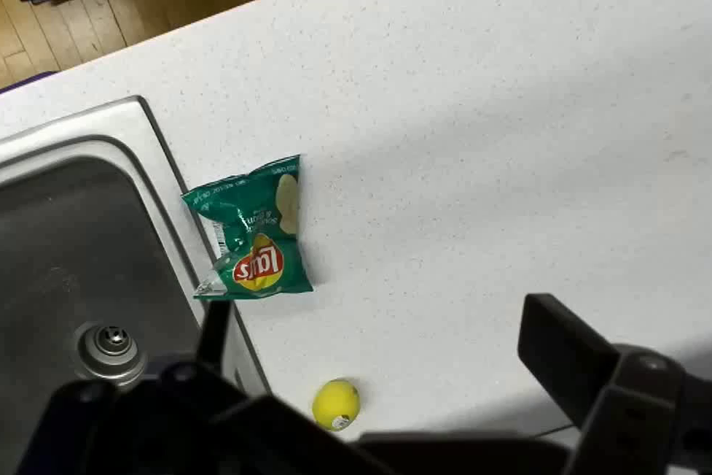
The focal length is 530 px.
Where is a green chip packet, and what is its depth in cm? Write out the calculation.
Pixel: (248, 201)
Edge pixels: (240, 175), (255, 297)
Apparent span = sqrt((255 - 240)^2 + (297 - 175)^2) = 123 px
True span: about 12.6 cm
Distance = focal length * true span / apparent span = 530 * 12.6 / 123 = 54.3 cm
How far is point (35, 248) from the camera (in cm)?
71.5
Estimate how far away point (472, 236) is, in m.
0.61
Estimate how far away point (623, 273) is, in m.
0.64
